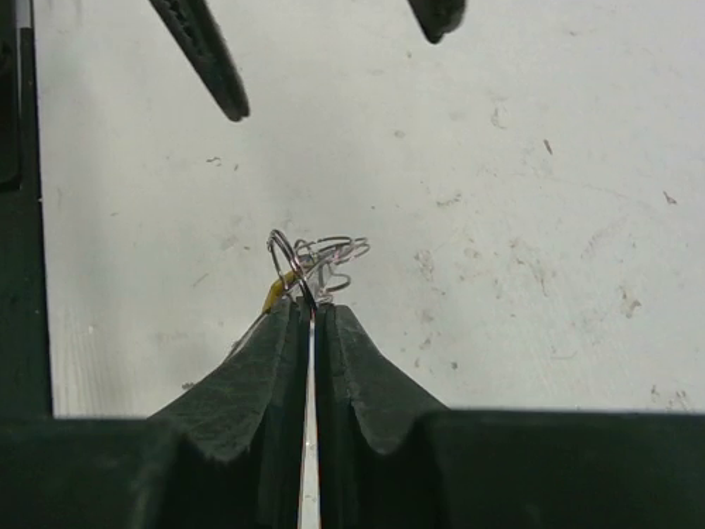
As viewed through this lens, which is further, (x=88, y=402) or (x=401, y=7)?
(x=401, y=7)

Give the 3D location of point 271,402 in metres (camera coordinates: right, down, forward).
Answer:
(-0.011, 0.019, 0.086)

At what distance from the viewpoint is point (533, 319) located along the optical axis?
386 mm

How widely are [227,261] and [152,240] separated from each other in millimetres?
48

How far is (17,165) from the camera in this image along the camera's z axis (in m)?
0.367

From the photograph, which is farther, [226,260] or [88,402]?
[226,260]

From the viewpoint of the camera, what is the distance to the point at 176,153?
0.397 metres

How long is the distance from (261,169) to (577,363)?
23.2 centimetres

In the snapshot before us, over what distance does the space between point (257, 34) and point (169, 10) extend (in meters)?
0.386

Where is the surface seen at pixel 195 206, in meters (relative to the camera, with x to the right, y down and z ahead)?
(-0.100, -0.037, 0.382)

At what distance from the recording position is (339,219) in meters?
0.394

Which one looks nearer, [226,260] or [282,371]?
[282,371]

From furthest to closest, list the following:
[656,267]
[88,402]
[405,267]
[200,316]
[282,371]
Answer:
[656,267] → [405,267] → [200,316] → [88,402] → [282,371]

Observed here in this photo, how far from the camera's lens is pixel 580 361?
0.379 metres

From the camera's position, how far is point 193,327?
349mm

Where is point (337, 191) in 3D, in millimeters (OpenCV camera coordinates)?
(-10, -49, 403)

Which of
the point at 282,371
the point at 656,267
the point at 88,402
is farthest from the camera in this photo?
the point at 656,267

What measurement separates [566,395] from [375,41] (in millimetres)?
288

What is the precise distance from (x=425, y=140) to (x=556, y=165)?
0.096 metres

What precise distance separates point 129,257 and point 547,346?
0.849 feet

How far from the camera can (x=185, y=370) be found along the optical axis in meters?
0.338

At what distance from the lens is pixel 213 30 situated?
0.096 meters

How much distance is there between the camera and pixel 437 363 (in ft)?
1.193
